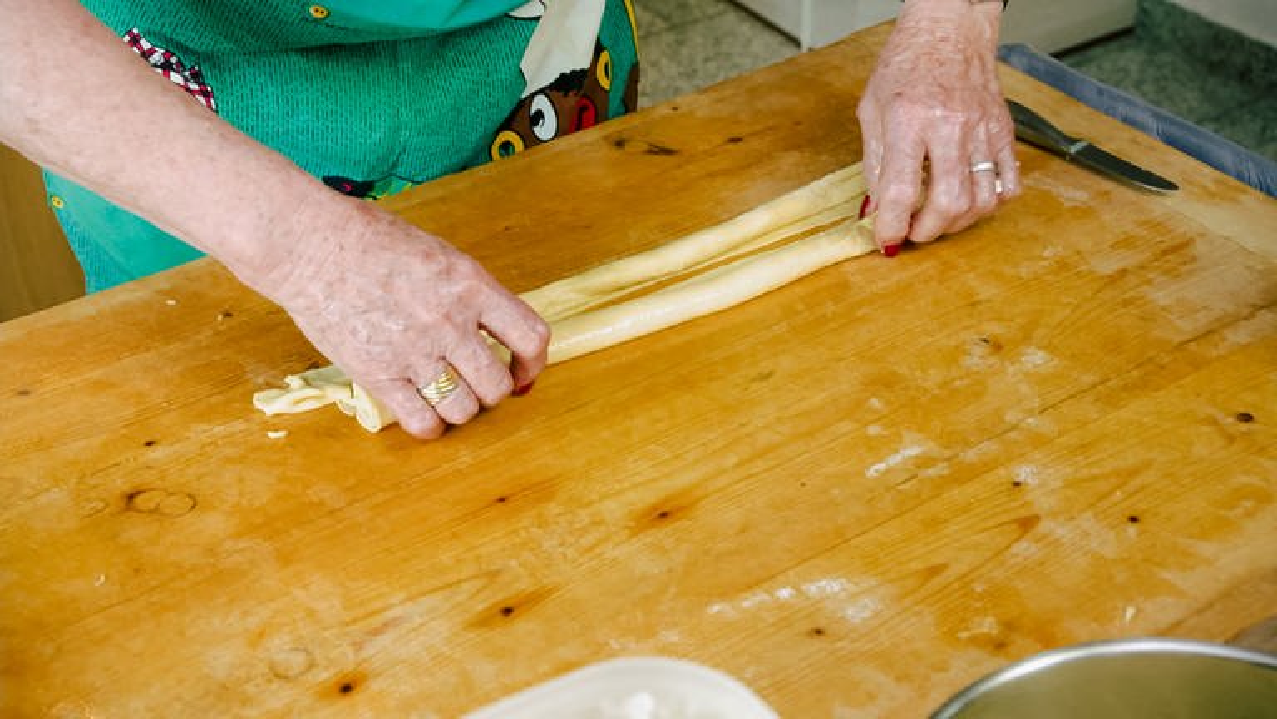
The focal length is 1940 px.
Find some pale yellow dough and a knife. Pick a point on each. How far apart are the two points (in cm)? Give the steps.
Pale yellow dough: pixel (647, 270), depth ≈ 127.7 cm
Knife: pixel (1081, 150), depth ≈ 136.4 cm
Difference across the image ≈ 31.7 cm
Depth difference = 136.4 − 127.7 = 8.7 cm
Total distance = √(difference across the image² + depth difference²) = √(31.7² + 8.7²) = 32.9 cm
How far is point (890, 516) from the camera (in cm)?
110.7
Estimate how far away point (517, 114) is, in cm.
144.4
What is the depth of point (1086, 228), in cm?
131.8
